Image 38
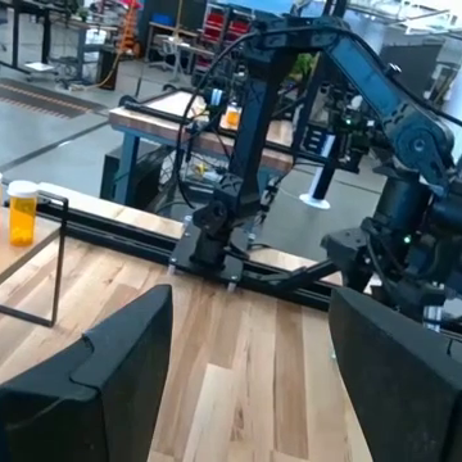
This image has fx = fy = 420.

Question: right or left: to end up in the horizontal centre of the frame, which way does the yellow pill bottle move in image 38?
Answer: right

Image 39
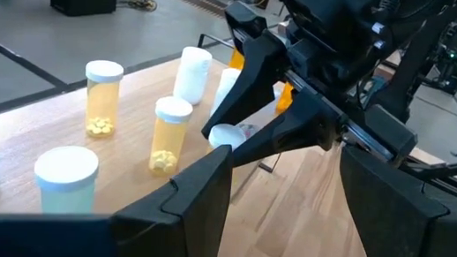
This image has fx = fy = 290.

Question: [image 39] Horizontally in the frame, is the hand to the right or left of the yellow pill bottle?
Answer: right

